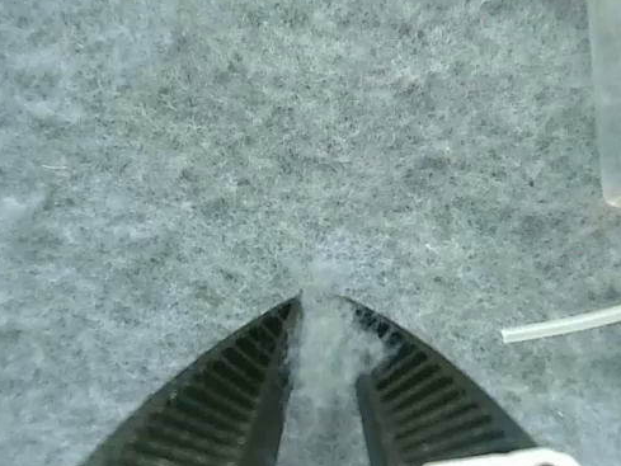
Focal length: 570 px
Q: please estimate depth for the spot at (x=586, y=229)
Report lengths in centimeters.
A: 12.9 centimeters.
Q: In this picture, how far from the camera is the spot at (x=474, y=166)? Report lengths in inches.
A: 5.2 inches.
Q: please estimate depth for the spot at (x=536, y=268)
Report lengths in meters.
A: 0.130 meters.
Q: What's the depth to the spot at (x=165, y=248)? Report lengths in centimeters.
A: 13.7 centimeters.
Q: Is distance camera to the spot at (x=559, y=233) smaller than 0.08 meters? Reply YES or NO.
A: NO.
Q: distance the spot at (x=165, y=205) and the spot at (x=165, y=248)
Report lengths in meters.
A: 0.010 meters.
